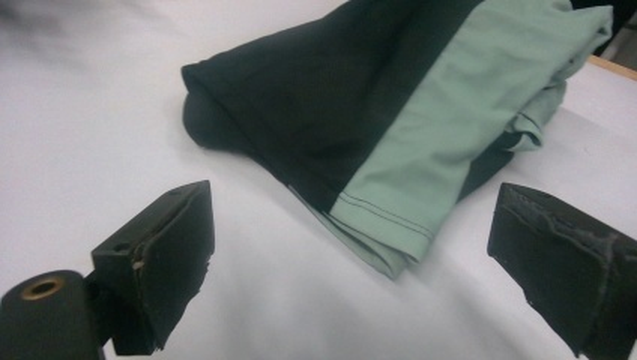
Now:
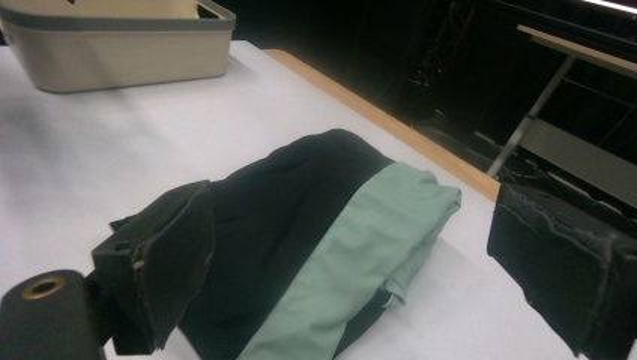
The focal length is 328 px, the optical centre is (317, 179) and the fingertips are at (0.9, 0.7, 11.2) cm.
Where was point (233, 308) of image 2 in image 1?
[333, 137]
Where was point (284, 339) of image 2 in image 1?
[400, 169]
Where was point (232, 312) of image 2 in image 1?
[332, 142]
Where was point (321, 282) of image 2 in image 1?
[437, 112]
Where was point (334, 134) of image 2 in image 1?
out of view
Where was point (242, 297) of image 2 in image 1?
[343, 127]
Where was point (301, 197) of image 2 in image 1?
[401, 23]
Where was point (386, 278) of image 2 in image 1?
[516, 114]
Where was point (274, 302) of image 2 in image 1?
[381, 131]
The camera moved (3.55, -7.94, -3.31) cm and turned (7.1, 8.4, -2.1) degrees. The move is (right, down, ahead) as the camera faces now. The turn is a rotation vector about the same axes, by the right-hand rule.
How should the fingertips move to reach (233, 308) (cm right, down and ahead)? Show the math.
In image 1: (333, 137)
Lens distortion: small
Corrected for the turn = (333, 137) rotated by (-7.1, -8.4, 2.1) degrees = (286, 178)
Parallax in y = 178 − 308 = -130 px
Pixels from centre = 178 − 179 = -1 px
Depth = (focal length × move down − pixels from centre × move ahead) ÷ parallax = (328 × (-7.94) − (-1) × (-3.31)) ÷ (-130) = (-2604.32 − 3.31) ÷ (-130) = -2607.63 ÷ (-130) = 20.1 cm
Right of the camera = (x − centre x) × depth ÷ focal length = (233 − 317) × 20.1 ÷ 328 = -5.1 cm
Down from the camera = (y − centre y) × depth ÷ focal length = (308 − 179) × 20.1 ÷ 328 = 7.9 cm
From the fingertips = (right, down, depth) − fingertips = (-5.1, 7.9, 20.1) − (0.9, 0.7, 11.2) = (-6.0, 7.2, 8.9) cm
Between the fingers? no
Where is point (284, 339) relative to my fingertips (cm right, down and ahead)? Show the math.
In image 1: (400, 169)
Lens distortion: small
Corrected for the turn = (400, 169) rotated by (-7.1, -8.4, 2.1) degrees = (350, 212)
Parallax in y = 212 − 339 = -127 px
Pixels from centre = 212 − 179 = 33 px
Depth = (focal length × move down − pixels from centre × move ahead) ÷ parallax = (328 × (-7.94) − 33 × (-3.31)) ÷ (-127) = (-2604.32 − (-109.23)) ÷ (-127) = -2495.09 ÷ (-127) = 19.6 cm
Right of the camera = (x − centre x) × depth ÷ focal length = (284 − 317) × 19.6 ÷ 328 = -2.0 cm
Down from the camera = (y − centre y) × depth ÷ focal length = (339 − 179) × 19.6 ÷ 328 = 9.6 cm
From the fingertips = (right, down, depth) − fingertips = (-2.0, 9.6, 19.6) − (0.9, 0.7, 11.2) = (-2.9, 8.9, 8.4) cm
Between the fingers? no
